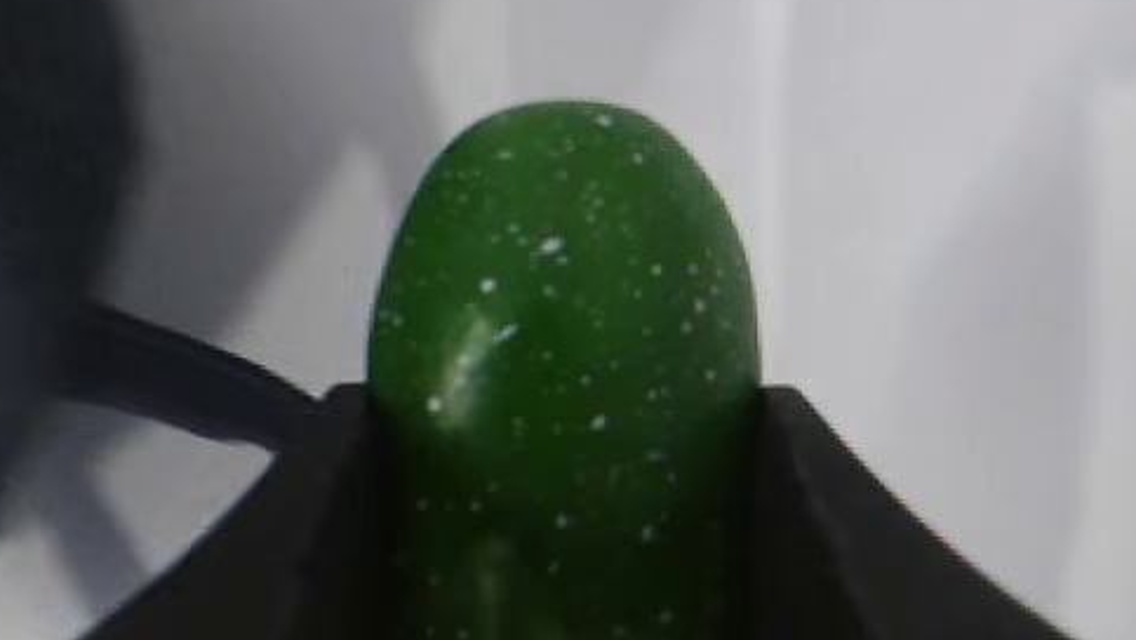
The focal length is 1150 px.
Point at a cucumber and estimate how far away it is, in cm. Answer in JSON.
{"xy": [563, 347], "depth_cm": 10.2}
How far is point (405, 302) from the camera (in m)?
0.110
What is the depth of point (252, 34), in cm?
24.6
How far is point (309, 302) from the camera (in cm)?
24.3
